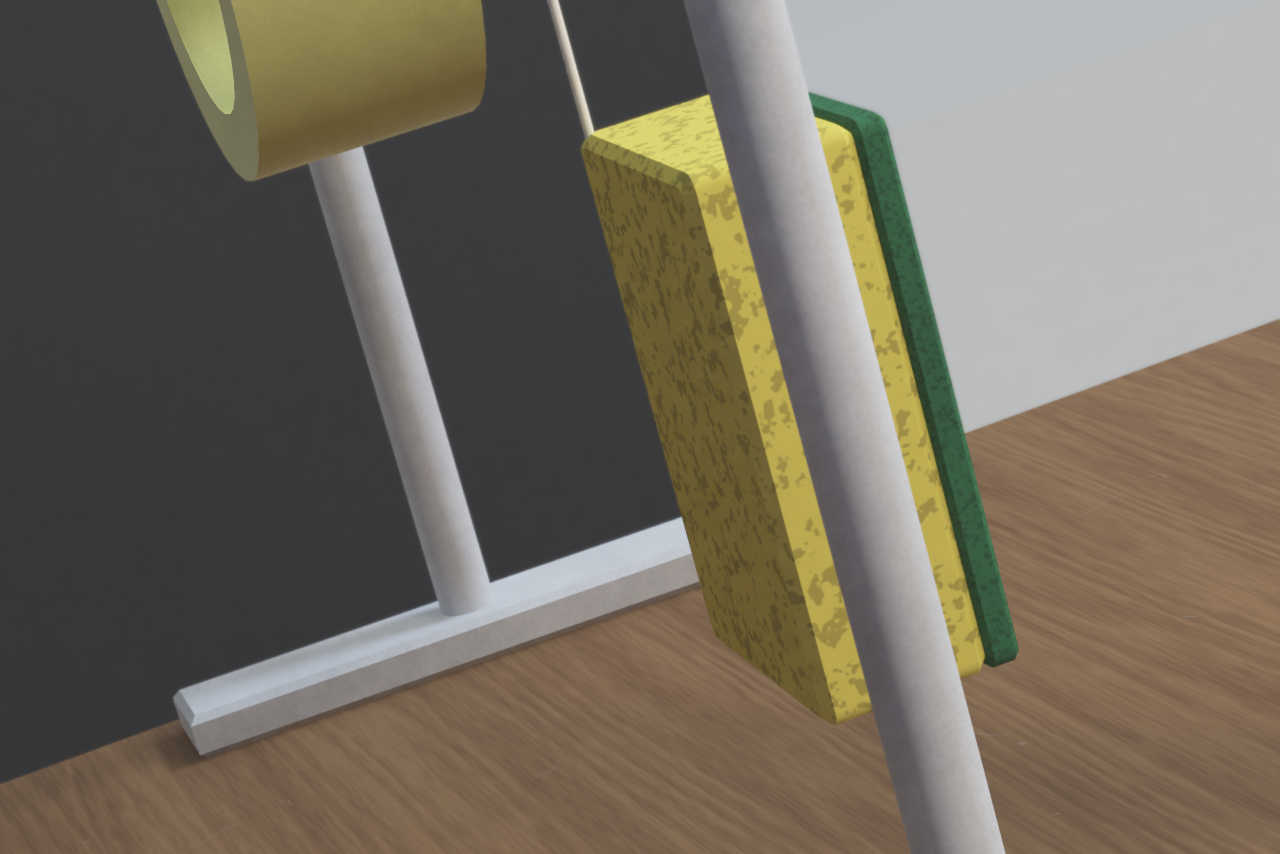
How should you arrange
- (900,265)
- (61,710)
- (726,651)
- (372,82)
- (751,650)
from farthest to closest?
1. (61,710)
2. (726,651)
3. (372,82)
4. (751,650)
5. (900,265)

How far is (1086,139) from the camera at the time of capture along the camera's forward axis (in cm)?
472.2

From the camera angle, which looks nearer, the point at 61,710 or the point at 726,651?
the point at 726,651

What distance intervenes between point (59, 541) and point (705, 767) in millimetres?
945

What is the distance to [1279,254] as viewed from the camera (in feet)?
12.940

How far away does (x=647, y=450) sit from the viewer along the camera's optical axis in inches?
72.94

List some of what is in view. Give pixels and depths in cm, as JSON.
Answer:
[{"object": "sponge", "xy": [748, 406], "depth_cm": 63.1}]

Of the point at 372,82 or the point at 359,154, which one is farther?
the point at 359,154

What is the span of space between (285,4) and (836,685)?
177 millimetres

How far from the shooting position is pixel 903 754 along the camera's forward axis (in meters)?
0.584

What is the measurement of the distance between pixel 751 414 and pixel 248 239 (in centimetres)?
116.0

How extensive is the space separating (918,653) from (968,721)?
0.016m

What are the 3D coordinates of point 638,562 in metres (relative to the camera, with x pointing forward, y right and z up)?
(0.991, 0.000, -0.036)

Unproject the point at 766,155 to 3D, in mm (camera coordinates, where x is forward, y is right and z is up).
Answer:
(558, 19, 40)

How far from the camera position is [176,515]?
70.11 inches

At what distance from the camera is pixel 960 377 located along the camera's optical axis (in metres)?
3.816

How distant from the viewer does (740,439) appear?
0.638 meters

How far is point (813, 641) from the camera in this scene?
642 mm
